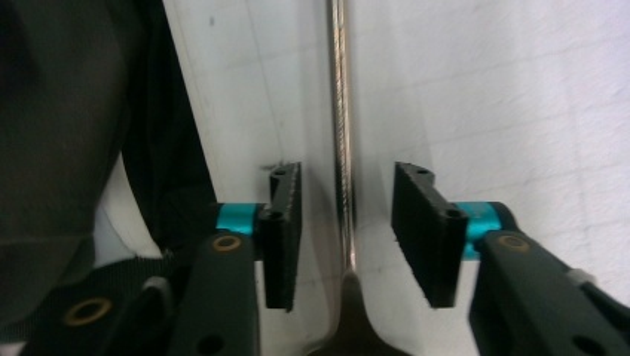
Estimate depth: pixel 486,129.
106 millimetres
Guess how far pixel 578,203 is from the lens.
109 millimetres
distance camera pixel 403,21
101 millimetres
Depth reading at pixel 86,57?
156 millimetres
Give the 3D distance separating pixel 578,203 and pixel 416,67.
72 millimetres
Give the depth of pixel 416,67 relative to the camera.
104 millimetres
what depth is pixel 403,166 at
96 millimetres
